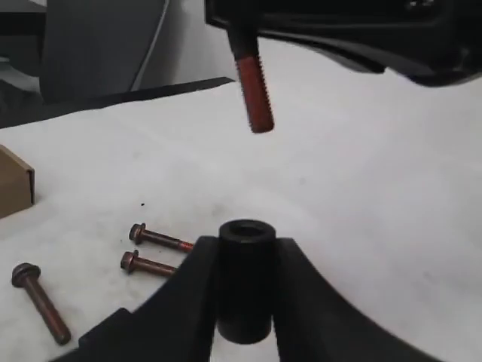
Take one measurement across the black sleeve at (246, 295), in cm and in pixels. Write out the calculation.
Physical size ≈ 3.7 cm
Opposite edges: (246, 344), (248, 219)
Size in pixels = √((248 − 246)² + (344 − 219)²) = 125 px
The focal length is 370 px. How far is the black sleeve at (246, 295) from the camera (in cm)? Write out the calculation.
Distance = focal length × physical size / size in pixels = 370 × 3.7 / 125 = 11.0 cm
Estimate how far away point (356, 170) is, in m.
0.553
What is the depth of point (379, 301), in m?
0.329
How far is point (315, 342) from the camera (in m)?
0.065
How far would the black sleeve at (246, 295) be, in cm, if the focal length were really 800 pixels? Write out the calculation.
Distance = focal length × physical size / size in pixels = 800 × 3.7 / 125 = 23.7 cm
